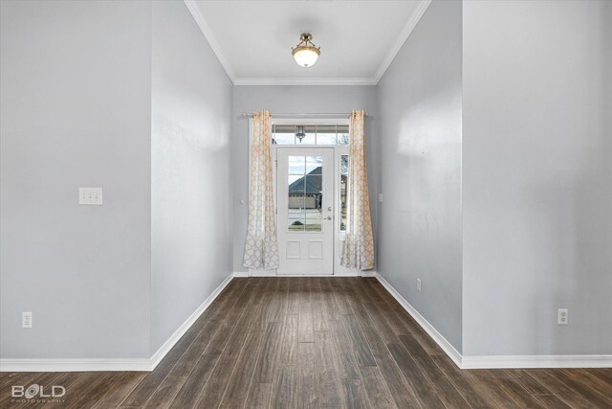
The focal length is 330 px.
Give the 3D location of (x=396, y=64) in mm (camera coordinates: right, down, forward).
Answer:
(1090, -1683, 3998)

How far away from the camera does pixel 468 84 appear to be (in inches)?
92.7

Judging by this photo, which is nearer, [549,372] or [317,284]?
[549,372]

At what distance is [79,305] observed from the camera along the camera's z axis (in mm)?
2295

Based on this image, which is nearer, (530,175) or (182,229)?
(530,175)

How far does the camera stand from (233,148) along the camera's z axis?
5043 millimetres

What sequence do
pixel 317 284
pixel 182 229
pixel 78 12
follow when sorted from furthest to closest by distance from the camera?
pixel 317 284
pixel 182 229
pixel 78 12

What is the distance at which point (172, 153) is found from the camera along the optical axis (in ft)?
8.89

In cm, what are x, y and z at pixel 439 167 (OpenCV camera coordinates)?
(111, -31, 276)

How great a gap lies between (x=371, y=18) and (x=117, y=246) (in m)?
3.15

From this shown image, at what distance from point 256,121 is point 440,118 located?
9.66 ft

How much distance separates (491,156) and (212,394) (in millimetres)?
2445

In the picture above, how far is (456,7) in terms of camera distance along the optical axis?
245 cm

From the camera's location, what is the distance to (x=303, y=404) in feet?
6.32

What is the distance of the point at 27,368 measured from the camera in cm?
229

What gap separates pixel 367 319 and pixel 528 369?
4.44 feet

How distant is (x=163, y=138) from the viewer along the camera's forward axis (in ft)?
8.24

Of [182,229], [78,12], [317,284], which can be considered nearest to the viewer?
[78,12]

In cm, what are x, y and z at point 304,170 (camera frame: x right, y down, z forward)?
(-2, -52, 515)

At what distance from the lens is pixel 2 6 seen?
2295mm

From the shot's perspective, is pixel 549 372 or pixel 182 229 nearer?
pixel 549 372

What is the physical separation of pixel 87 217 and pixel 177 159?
2.70ft

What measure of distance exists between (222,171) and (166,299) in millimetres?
2162
